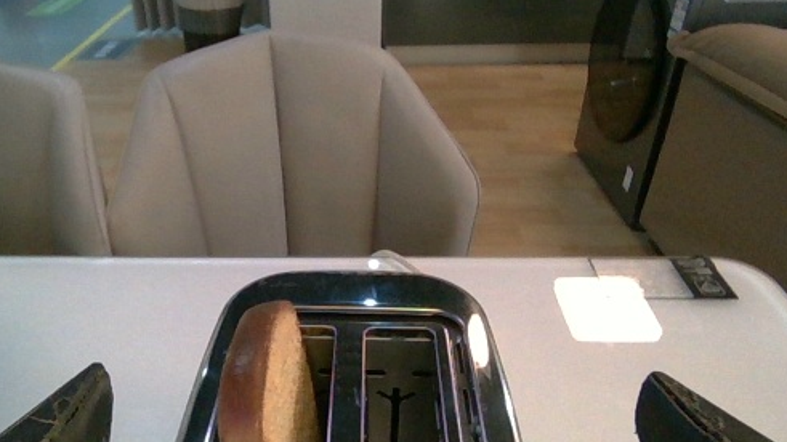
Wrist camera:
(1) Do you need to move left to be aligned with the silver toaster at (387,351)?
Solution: Nope
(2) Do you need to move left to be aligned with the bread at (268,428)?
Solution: Yep
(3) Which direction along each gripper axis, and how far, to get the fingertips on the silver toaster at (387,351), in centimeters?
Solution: Right 2.7 cm / down 14.8 cm / forward 19.1 cm
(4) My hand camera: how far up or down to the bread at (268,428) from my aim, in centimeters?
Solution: Down 11.2 cm
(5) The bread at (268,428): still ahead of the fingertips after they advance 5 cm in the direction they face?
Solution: Yep
